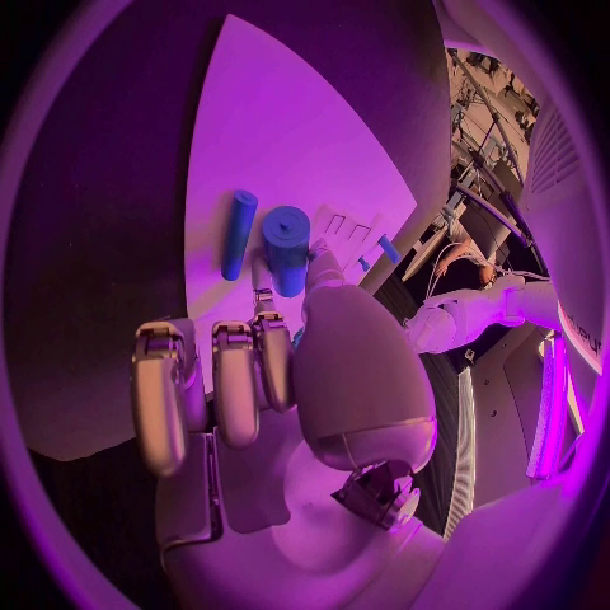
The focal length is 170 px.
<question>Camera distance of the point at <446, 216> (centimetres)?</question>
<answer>99.7</answer>
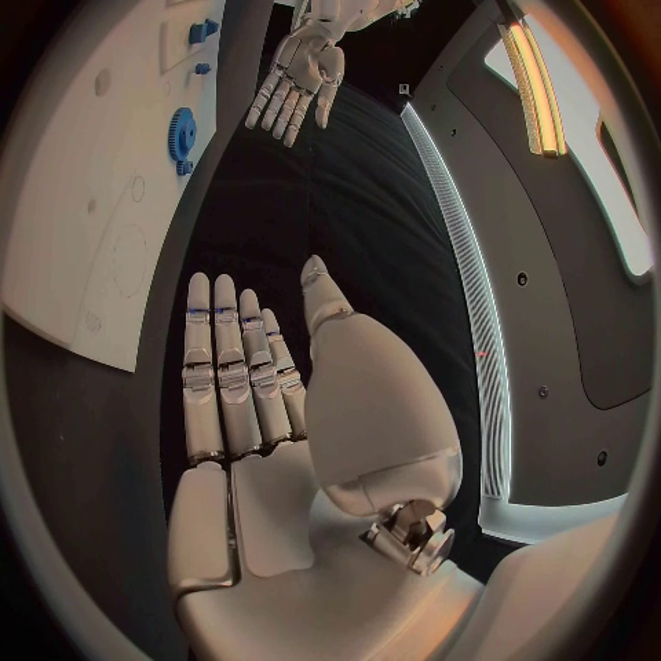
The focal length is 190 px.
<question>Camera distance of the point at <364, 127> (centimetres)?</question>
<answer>129.5</answer>
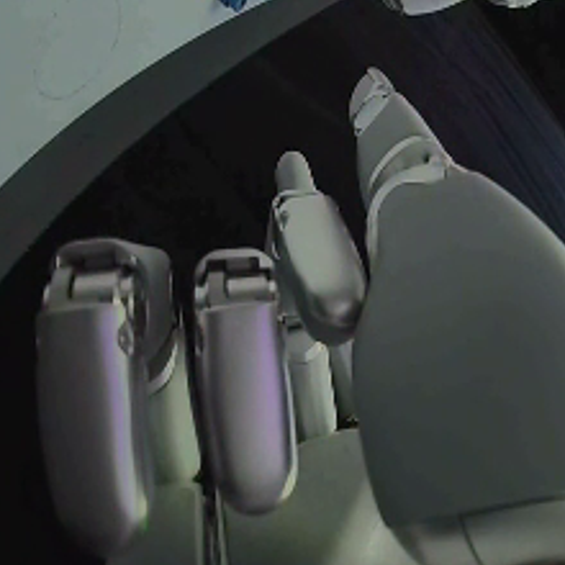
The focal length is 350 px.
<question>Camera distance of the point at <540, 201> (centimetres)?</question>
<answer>143.3</answer>
